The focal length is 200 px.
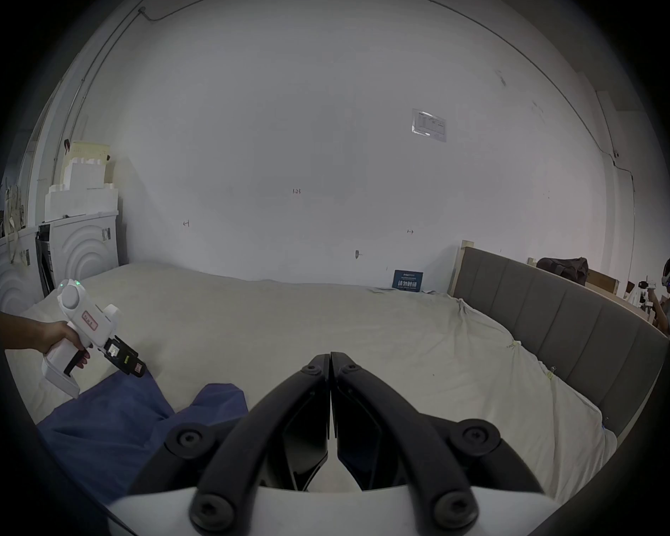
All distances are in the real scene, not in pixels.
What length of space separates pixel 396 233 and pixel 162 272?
1283mm

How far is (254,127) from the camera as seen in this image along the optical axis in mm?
830

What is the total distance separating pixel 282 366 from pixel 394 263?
0.811m

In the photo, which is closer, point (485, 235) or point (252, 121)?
point (252, 121)

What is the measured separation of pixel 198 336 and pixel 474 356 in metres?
0.807

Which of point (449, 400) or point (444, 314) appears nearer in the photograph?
point (449, 400)

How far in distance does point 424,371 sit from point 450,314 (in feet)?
1.311

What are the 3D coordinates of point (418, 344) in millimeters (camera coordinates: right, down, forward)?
(256, 233, 553)

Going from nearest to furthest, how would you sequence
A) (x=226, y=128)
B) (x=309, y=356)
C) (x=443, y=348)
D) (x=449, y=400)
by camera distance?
(x=449, y=400) < (x=309, y=356) < (x=443, y=348) < (x=226, y=128)

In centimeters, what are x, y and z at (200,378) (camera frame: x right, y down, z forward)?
(-28.6, 23.5, 32.5)

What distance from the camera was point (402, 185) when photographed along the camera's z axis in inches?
37.46

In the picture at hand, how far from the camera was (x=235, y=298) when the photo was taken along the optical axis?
72.2 cm

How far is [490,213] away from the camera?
3.299ft

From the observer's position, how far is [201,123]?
78.6cm

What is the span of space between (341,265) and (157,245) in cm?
116.7

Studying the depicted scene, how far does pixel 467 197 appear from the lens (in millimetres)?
976

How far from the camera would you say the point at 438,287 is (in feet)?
3.627

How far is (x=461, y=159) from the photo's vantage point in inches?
36.16

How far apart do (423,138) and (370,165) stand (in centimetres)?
36.3

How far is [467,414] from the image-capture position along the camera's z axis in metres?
0.292

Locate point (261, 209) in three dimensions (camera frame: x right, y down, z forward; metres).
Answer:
(-0.370, -0.296, 0.944)

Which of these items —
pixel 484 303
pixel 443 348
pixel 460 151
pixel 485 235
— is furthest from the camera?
pixel 485 235

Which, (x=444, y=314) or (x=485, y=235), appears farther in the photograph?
(x=485, y=235)
